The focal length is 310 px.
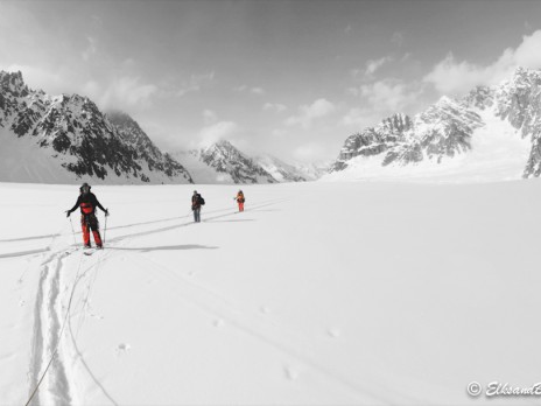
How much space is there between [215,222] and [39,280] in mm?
10038

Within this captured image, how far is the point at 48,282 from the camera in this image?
637 cm

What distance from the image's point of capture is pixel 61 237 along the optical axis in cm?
1160

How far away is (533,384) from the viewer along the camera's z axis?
3.43 metres

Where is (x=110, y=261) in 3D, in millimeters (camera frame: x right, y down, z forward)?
(-4314, 1593, 8043)

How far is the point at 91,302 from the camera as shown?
5.30m

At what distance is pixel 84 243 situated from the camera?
987 cm

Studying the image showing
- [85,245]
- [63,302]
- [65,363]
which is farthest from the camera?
[85,245]

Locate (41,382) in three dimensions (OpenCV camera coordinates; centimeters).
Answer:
(-256, 200, 330)

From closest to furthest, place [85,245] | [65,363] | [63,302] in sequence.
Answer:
[65,363] → [63,302] → [85,245]

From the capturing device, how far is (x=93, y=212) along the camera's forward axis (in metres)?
10.1

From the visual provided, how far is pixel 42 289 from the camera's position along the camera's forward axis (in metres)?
5.93

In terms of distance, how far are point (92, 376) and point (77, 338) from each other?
3.30ft

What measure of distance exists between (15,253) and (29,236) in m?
3.26

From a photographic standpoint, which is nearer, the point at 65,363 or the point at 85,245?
the point at 65,363

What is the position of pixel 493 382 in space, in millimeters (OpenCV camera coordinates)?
(2458, 1983, 3494)

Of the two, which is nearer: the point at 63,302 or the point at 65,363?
the point at 65,363

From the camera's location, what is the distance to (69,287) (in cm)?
607

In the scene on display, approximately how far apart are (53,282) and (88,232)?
12.0 feet

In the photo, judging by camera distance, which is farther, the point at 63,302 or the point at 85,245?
the point at 85,245

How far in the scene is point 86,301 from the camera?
17.5 ft

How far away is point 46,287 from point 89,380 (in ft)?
12.4

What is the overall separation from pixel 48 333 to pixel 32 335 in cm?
20
